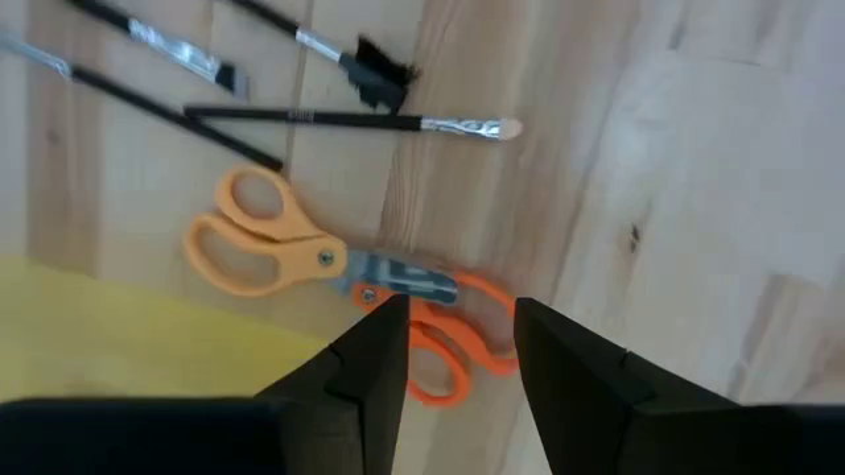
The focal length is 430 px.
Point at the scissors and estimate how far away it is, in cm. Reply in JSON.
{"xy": [371, 276], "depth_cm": 18.5}
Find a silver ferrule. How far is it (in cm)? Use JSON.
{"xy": [485, 129], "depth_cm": 16.9}
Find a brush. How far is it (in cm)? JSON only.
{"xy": [218, 71], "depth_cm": 18.0}
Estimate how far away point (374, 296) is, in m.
0.187
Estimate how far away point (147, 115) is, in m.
0.191
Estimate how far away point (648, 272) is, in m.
0.172
